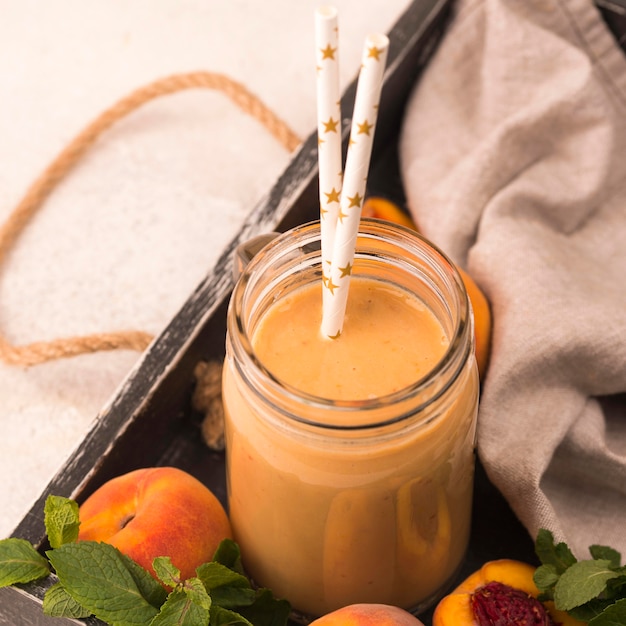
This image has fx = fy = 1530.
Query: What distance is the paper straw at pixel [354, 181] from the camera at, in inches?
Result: Approximately 17.7 inches.
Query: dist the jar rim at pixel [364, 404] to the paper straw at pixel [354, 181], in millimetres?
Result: Just about 67 millimetres.
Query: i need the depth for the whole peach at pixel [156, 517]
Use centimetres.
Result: 51.8 centimetres from the camera.
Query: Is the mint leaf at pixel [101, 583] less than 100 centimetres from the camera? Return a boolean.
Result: True
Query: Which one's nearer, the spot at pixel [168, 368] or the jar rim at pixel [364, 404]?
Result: It's the jar rim at pixel [364, 404].
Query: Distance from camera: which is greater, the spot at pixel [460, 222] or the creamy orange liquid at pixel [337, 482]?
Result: Probably the spot at pixel [460, 222].
